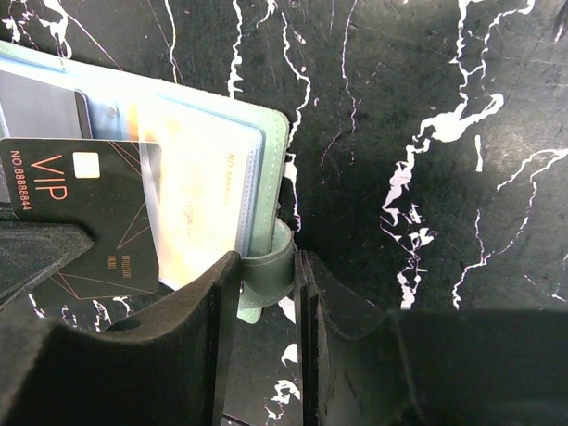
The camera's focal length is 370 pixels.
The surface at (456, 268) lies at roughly 12.7 centimeters from the camera.
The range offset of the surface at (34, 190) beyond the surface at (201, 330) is 6.6 centimeters.
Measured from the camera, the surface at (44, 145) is 13.4 centimeters away.
